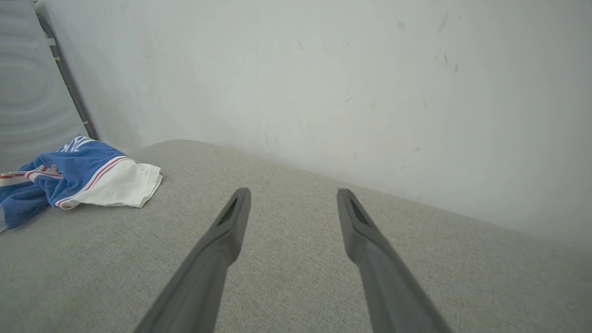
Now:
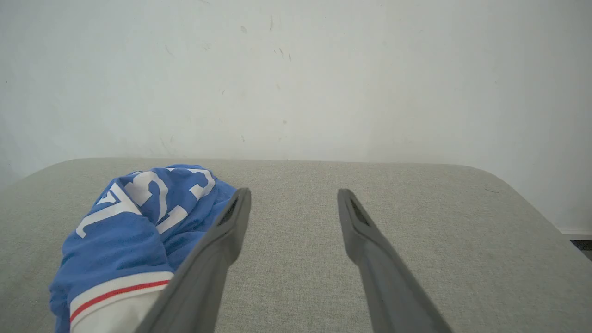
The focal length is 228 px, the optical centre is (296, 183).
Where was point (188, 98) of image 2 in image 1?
[306, 101]
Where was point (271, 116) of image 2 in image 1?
[399, 138]
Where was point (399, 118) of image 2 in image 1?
out of view
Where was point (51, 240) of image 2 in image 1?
[144, 244]
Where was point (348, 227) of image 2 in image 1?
on the gripper
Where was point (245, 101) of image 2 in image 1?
[373, 114]
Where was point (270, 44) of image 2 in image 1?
[432, 49]
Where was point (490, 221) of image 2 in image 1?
out of view
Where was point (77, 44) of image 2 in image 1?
[213, 30]
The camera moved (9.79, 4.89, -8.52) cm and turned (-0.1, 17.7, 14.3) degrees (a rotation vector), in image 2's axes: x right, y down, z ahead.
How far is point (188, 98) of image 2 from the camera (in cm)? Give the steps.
Match in image 1: (306, 101)
Lens distortion: small
With the camera's turn undone = (306, 101) rotated by (0.1, -17.7, -14.3) degrees = (213, 106)
Shift in x = 213 - 188 = 25 px
Pixels from centre = 213 - 296 = -83 px
Depth = (focal length * move right - pixels from centre * move ahead) / shift = (228 * 9.79 - (-83) * (-8.52)) / 25 = (2232.12 - 707.16) / 25 = 1524.96 / 25 = 61.0 cm
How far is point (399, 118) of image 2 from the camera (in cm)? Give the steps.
Match in image 1: out of view, so can't triangulate
Depth: about 53.0 cm
